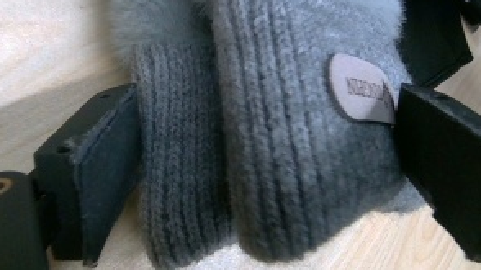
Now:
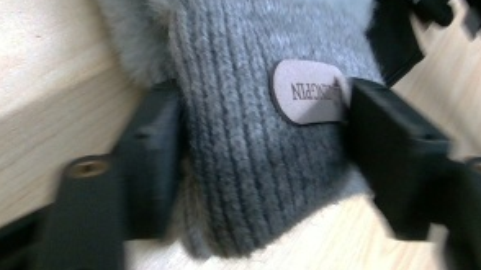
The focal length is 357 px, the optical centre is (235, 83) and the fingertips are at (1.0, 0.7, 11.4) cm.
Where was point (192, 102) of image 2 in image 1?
[242, 83]
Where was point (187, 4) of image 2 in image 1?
out of view
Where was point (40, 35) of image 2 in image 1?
[83, 6]
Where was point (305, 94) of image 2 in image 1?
[358, 90]
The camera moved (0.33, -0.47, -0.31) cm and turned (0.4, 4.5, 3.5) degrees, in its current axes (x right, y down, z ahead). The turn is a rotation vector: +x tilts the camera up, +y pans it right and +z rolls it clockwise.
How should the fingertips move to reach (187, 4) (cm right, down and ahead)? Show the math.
In image 1: out of view, so can't triangulate
Estimated depth ≈ 9.9 cm
Right of the camera = (x − centre x) × depth ÷ focal length = (187 − 235) × 9.9 ÷ 357 = -1.3 cm
Down from the camera = (y − centre y) × depth ÷ focal length = (4 − 83) × 9.9 ÷ 357 = -2.2 cm
From the fingertips = (right, down, depth) − fingertips = (-1.3, -2.2, 9.9) − (1.0, 0.7, 11.4) = (-2.3, -2.9, -1.5) cm
Would the fingertips close on that exact spot? no
